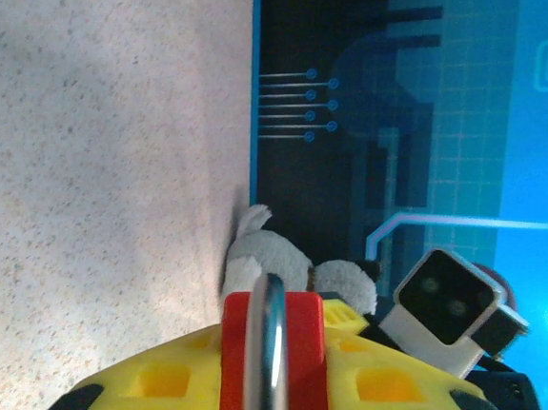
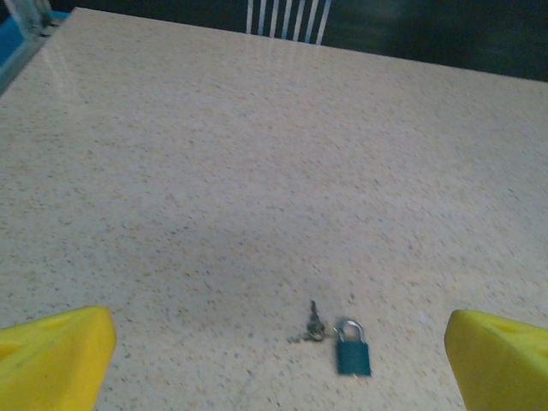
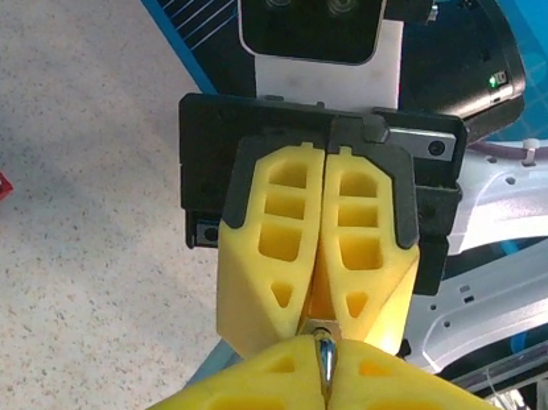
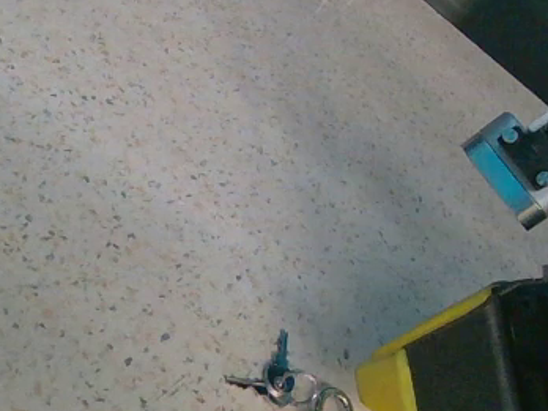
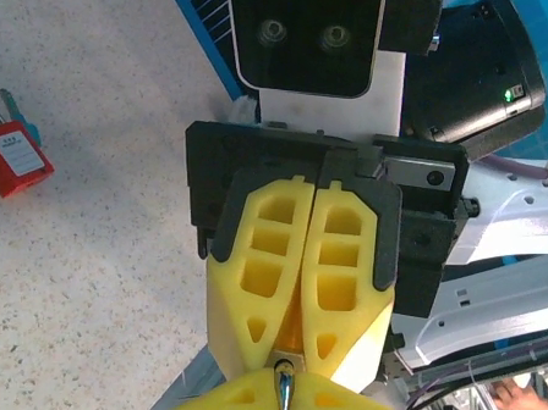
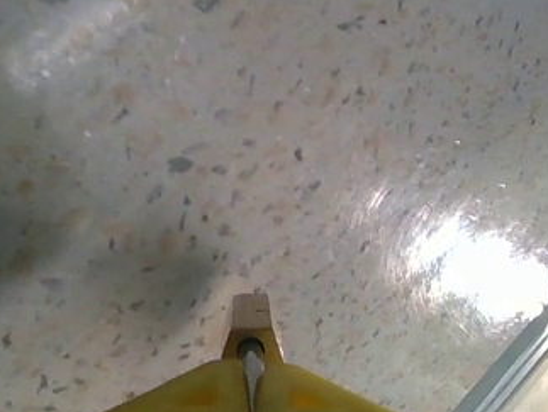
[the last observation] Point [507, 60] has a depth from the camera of 17.0 cm.
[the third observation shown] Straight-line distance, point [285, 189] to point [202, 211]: 6.3 cm.
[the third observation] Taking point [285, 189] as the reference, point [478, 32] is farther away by 8.2 cm.
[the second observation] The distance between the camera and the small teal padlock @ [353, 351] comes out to 25.7 cm.
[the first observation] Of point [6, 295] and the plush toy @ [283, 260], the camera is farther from the plush toy @ [283, 260].
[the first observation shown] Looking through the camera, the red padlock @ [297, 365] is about 6.9 cm away.
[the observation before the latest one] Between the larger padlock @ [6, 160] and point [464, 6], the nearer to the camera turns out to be point [464, 6].
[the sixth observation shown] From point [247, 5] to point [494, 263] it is 18.5 cm.
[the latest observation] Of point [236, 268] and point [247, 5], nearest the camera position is point [247, 5].
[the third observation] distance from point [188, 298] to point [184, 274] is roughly 2.5 cm
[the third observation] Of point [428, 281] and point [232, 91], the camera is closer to point [428, 281].
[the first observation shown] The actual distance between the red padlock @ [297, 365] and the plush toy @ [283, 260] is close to 46.9 cm.
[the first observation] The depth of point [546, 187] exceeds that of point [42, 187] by 34.0 cm.
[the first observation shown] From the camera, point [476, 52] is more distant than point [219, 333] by 50.8 cm.
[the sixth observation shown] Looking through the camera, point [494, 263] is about 25.2 cm away.
